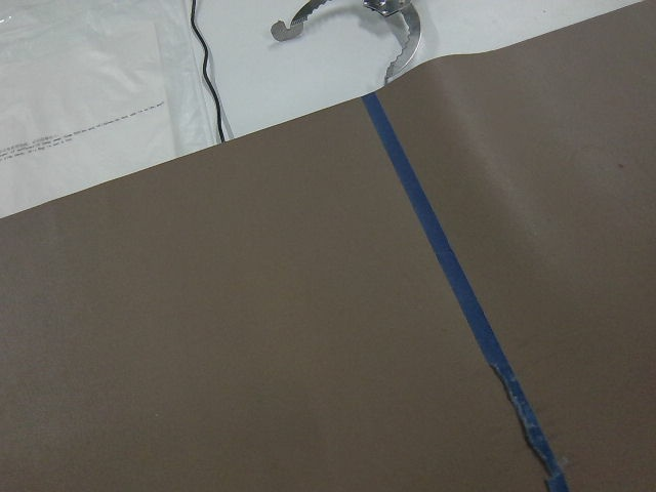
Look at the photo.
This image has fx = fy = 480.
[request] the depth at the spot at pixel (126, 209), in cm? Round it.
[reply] About 33 centimetres.
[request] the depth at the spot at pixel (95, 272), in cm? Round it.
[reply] About 31 centimetres.
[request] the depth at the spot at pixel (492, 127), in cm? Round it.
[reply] About 32 centimetres.
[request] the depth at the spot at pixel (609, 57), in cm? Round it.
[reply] About 33 centimetres.
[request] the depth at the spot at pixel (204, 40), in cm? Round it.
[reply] About 54 centimetres.
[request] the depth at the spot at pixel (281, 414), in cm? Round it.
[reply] About 26 centimetres.
